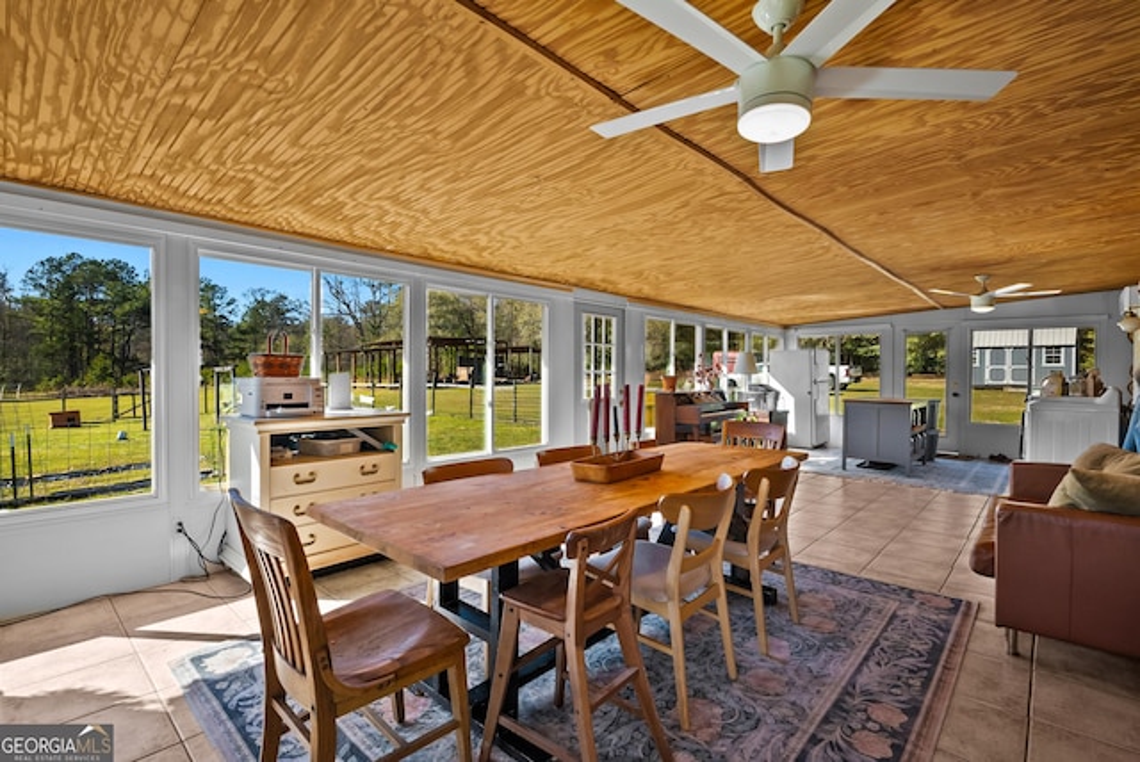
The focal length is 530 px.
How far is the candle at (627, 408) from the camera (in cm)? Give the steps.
Edges: (626, 384), (627, 439)
Physical span ≈ 24.0 cm
Apparent span = sqrt((627 - 626)^2 + (439 - 384)^2) = 55 px
Depth = focal length * physical span / apparent span = 530 * 24.0 / 55 = 231.3 cm
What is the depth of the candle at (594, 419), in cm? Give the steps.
Edges: (597, 385), (593, 445)
Physical span ≈ 23.9 cm
Apparent span = sqrt((597 - 593)^2 + (445 - 385)^2) = 60 px
Depth = focal length * physical span / apparent span = 530 * 23.9 / 60 = 211.1 cm
